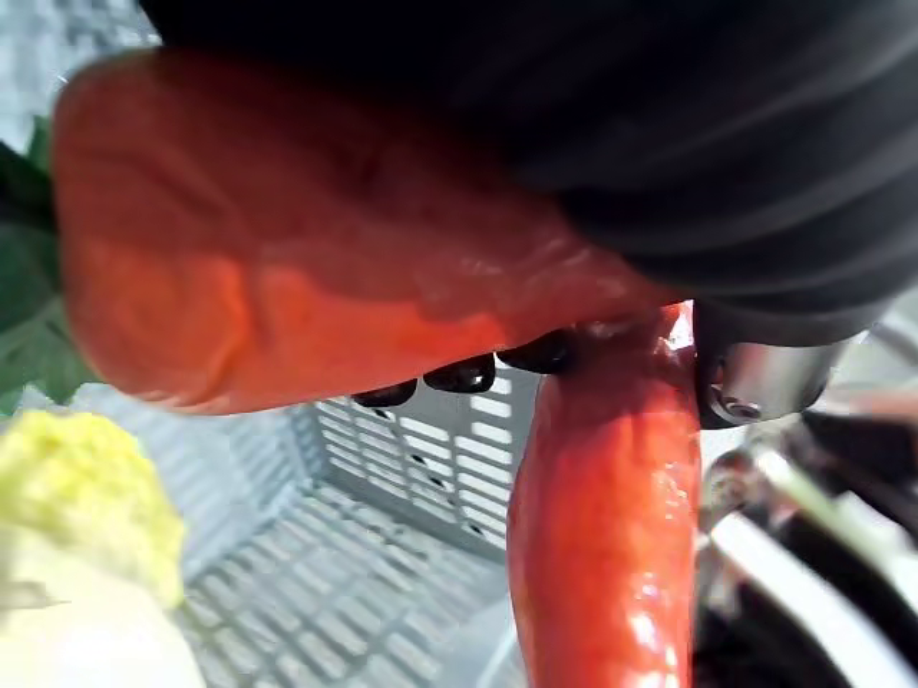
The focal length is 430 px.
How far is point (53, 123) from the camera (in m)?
0.062
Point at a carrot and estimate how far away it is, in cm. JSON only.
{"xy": [600, 529], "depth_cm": 9.2}
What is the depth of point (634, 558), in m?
0.089
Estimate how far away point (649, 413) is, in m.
0.092
